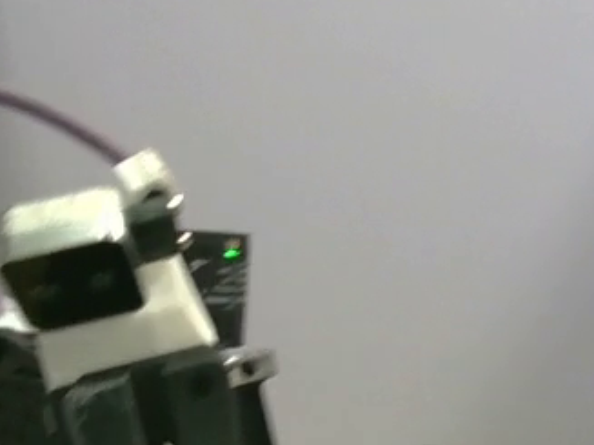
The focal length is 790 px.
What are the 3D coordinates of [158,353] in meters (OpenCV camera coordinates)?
(-0.046, 0.044, 0.261)

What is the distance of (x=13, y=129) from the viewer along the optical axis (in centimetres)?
70.3

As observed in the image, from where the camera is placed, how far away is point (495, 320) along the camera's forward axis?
0.797 meters

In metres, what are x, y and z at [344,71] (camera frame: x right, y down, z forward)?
(0.044, -0.139, 0.749)

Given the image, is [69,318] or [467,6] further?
[467,6]

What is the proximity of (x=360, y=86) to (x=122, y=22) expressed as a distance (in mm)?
222

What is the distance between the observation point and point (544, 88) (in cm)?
78.3

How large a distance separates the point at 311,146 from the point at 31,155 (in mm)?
252

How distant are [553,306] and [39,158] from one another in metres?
0.522

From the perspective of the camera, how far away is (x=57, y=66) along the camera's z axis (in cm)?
70.5

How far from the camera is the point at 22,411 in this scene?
37.7 centimetres

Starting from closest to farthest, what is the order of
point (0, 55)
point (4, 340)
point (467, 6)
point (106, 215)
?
point (106, 215), point (4, 340), point (0, 55), point (467, 6)

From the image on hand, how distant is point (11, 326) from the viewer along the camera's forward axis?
1.360 feet

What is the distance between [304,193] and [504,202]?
0.202 meters

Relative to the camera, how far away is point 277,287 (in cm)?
75.4

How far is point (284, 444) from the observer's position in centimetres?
76.9

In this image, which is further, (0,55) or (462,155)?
(462,155)

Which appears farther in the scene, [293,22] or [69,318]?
[293,22]

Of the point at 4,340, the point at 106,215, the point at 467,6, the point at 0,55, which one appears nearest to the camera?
the point at 106,215

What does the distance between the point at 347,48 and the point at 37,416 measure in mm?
486

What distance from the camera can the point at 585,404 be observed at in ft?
2.699

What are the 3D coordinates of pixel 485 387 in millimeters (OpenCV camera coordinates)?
(195, 171, 802)

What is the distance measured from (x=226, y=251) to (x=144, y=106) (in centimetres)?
40.0
